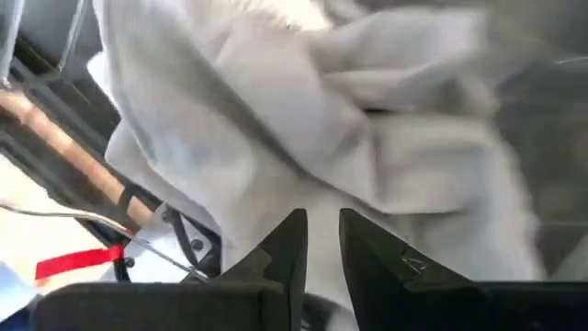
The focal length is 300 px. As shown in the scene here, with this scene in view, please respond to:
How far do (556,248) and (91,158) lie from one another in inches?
14.06

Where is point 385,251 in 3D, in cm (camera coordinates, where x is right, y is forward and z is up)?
(2.1, 7.1, -2.0)

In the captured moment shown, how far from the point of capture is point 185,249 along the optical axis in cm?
23.5

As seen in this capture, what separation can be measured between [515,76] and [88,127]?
0.31 metres

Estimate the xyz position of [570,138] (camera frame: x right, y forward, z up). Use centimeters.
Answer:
(18.0, 19.4, 2.0)

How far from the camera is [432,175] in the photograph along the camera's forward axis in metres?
0.20

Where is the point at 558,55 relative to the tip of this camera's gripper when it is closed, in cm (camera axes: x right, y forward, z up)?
(15.2, 7.3, 8.9)

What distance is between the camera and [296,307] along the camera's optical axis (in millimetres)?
71

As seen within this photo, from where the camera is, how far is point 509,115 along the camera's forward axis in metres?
0.20

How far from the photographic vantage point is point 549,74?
18.7 cm

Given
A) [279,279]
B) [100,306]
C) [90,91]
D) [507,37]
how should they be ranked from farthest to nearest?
1. [90,91]
2. [507,37]
3. [279,279]
4. [100,306]

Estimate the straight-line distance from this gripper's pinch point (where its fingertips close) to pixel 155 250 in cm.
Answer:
18.1

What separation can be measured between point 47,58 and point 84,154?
77 millimetres

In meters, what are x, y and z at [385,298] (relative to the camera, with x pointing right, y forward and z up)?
(0.019, 0.064, -0.028)

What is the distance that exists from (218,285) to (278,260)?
3.3cm

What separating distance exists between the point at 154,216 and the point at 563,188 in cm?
29.9

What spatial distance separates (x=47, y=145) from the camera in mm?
239

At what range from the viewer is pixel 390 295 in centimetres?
6.1

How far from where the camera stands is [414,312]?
0.169ft

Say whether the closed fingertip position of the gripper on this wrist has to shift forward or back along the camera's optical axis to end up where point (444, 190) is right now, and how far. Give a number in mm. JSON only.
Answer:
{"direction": "forward", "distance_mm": 90}

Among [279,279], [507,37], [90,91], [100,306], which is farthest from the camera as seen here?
[90,91]

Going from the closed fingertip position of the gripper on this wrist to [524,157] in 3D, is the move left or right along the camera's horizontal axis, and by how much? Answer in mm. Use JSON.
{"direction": "right", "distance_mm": 146}

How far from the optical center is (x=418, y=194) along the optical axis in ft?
0.66

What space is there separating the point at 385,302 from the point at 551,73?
0.21 meters

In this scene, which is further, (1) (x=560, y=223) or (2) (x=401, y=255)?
(1) (x=560, y=223)

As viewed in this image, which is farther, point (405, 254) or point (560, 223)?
point (560, 223)

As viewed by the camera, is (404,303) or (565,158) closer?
(404,303)
